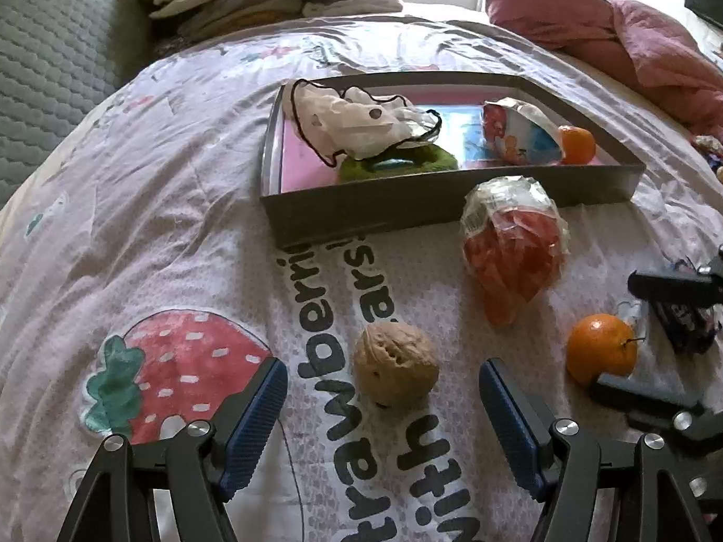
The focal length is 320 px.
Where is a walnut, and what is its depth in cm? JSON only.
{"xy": [395, 361], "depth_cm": 11.4}
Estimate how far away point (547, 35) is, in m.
0.609
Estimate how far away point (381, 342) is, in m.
0.119
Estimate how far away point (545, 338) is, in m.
0.143
